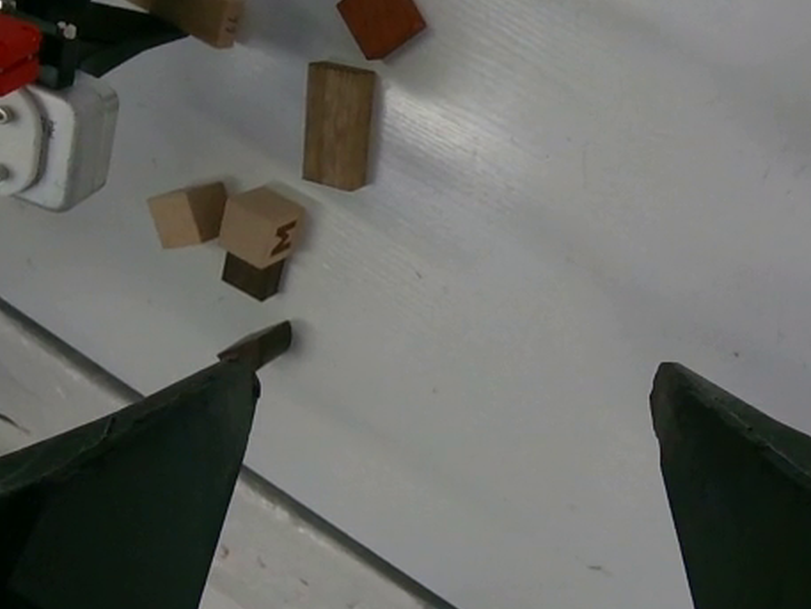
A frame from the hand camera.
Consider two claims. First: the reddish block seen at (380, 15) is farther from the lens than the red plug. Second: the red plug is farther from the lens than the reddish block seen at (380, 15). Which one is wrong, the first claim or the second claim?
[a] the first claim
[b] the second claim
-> [b]
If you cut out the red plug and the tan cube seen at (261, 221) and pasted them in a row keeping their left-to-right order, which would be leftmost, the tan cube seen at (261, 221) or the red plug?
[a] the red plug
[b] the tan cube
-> [a]
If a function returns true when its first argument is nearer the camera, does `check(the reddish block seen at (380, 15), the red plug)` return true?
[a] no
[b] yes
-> [a]
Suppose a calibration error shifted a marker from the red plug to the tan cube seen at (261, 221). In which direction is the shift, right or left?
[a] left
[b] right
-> [b]
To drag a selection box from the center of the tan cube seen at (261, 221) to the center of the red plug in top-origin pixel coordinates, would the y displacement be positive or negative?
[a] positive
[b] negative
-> [b]
